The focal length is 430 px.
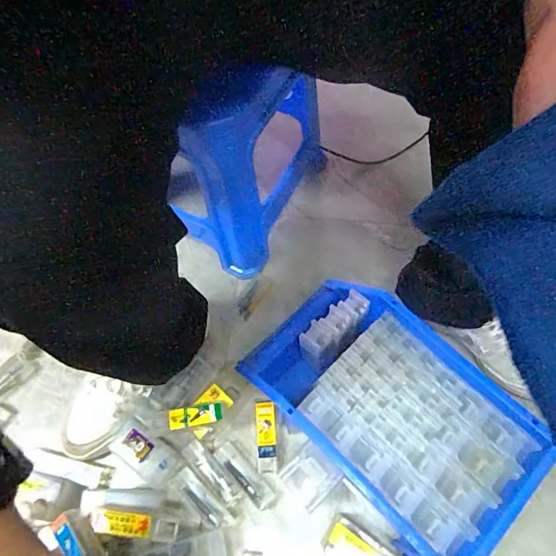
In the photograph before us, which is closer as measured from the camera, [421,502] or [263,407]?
[421,502]

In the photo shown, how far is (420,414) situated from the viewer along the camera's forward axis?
1.730 ft

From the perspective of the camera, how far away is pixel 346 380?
0.548 meters

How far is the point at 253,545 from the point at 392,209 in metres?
0.596

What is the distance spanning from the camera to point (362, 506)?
1.910 ft

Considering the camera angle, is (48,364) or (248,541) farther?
(48,364)

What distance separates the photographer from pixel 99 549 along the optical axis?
1.627ft

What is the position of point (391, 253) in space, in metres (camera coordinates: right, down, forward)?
(0.203, -0.044, 0.781)

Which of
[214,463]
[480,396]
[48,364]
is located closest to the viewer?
[480,396]

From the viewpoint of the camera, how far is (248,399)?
63.1 cm

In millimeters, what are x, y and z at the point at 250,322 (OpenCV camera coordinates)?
(-43, 71, 689)

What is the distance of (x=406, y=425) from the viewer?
52.1 centimetres

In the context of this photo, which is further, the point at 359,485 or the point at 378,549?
the point at 378,549

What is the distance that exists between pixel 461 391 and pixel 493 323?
11.4 cm

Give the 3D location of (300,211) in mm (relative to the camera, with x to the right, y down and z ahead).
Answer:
(41, -123, 803)

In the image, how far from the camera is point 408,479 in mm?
498

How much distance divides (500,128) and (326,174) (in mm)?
506

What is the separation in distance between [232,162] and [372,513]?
1.647 ft

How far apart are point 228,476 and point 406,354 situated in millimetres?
291

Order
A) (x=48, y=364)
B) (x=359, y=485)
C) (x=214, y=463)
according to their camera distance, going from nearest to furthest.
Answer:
(x=359, y=485)
(x=214, y=463)
(x=48, y=364)

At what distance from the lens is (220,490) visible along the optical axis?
584 mm

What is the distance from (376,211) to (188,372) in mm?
451

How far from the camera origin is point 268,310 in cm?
70.3
